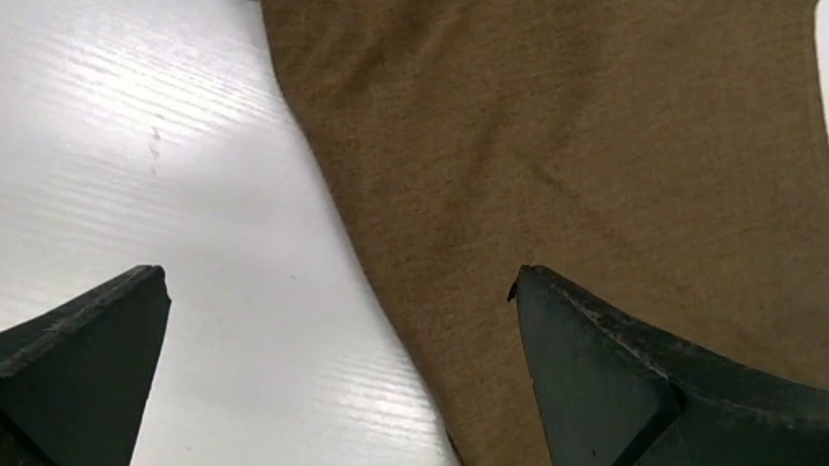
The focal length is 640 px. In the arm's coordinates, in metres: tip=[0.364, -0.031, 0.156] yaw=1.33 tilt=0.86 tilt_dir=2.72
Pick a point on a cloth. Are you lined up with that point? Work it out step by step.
Cloth: at (537, 12)
Where the gripper would land if lowered straight down: (289, 230)
Offset right in the picture ≈ 0.115 m
Offset up in the picture ≈ 0.100 m
Picture right, in the arm's axes = (cos(yaw), sin(yaw)) = (cos(1.33), sin(1.33)) = (0.238, 0.971)
Picture up, in the arm's axes = (-sin(yaw), cos(yaw)) = (-0.971, 0.238)
Move = offset right × picture right + offset up × picture up = 0.115 × (0.238, 0.971) + 0.100 × (-0.971, 0.238) = (-0.070, 0.135) m
Target = tip + move = (0.364, -0.031) + (-0.070, 0.135) = (0.294, 0.104) m
Length of the move = √((-0.070)² + 0.135²) = 0.152 m
Lined up (within 0.02 m)? 0.152 ≥ 0.02, so no
